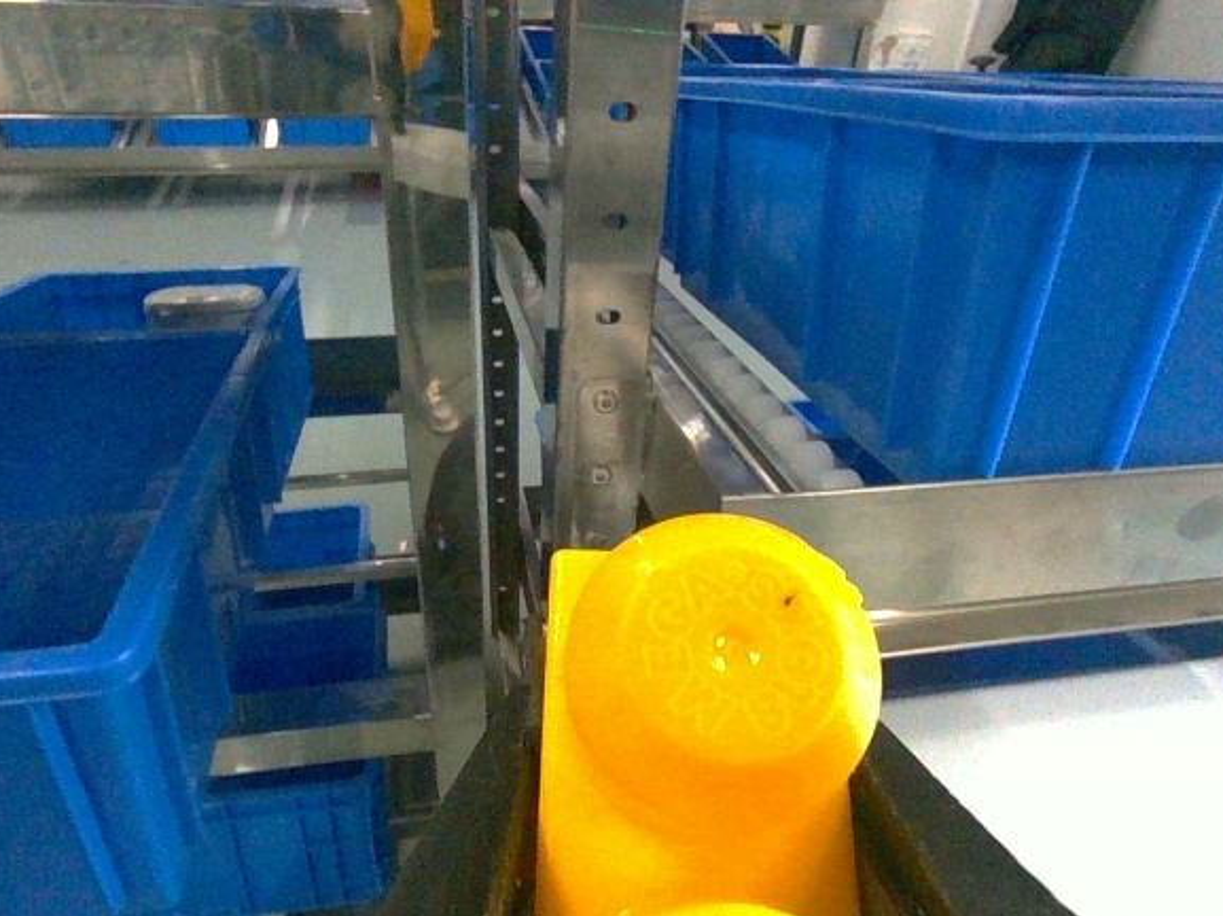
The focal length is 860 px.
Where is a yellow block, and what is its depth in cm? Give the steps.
Position in the image: (715, 677)
Endpoints: (541, 763), (848, 774)
Size in the image = sqrt((848 - 541)^2 + (774 - 763)^2) = 307 px
Real size ≈ 2.7 cm
Depth = focal length * real size / size in the image = 860 * 2.7 / 307 = 7.6 cm
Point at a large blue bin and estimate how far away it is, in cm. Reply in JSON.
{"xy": [993, 274], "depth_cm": 34.8}
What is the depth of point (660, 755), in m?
0.07
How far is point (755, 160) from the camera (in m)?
0.58
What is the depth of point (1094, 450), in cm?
39.8
